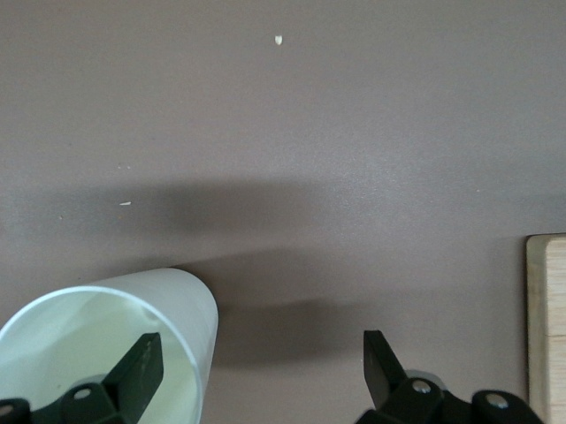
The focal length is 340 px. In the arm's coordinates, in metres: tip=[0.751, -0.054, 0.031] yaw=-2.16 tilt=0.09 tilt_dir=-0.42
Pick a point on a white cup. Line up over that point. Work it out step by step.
White cup: at (64, 342)
Where the gripper would land: (266, 315)
Gap right in the picture ≈ -0.086 m
Gap up in the picture ≈ 0.004 m
Picture right, in the arm's axes = (cos(yaw), sin(yaw)) = (cos(-2.16), sin(-2.16)) = (-0.556, -0.831)
Picture up, in the arm's axes = (-sin(yaw), cos(yaw)) = (0.831, -0.556)
Move = gap right × picture right + gap up × picture up = -0.086 × (-0.556, -0.831) + 0.004 × (0.831, -0.556) = (0.051, 0.069) m
New position = tip + move = (0.751, -0.054) + (0.051, 0.069) = (0.802, 0.015) m
Distance to move = √(0.051² + 0.069²) = 0.086 m
Lined up before the move (within 0.02 m)? 0.086 ≥ 0.02, so no
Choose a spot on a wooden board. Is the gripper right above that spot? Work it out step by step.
Wooden board: at (545, 249)
Where the gripper would land: (266, 315)
Gap right in the picture ≈ 0.150 m
Gap up in the picture ≈ 0.038 m
Picture right, in the arm's axes = (cos(yaw), sin(yaw)) = (cos(-2.16), sin(-2.16)) = (-0.556, -0.831)
Picture up, in the arm's axes = (-sin(yaw), cos(yaw)) = (0.831, -0.556)
Move = gap right × picture right + gap up × picture up = 0.150 × (-0.556, -0.831) + 0.038 × (0.831, -0.556) = (-0.052, -0.146) m
New position = tip + move = (0.751, -0.054) + (-0.052, -0.146) = (0.699, -0.200) m
Distance to move = √((-0.052)² + (-0.146)²) = 0.155 m
Lined up (within 0.02 m)? 0.155 ≥ 0.02, so no
